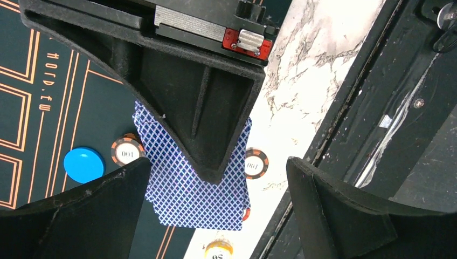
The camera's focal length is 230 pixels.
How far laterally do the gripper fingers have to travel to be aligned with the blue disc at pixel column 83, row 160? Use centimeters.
It comes to 18.0 cm to the left.
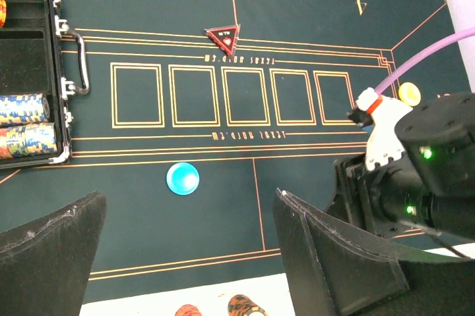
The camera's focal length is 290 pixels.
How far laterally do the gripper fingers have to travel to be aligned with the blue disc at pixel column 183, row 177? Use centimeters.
It comes to 2.3 cm to the left.
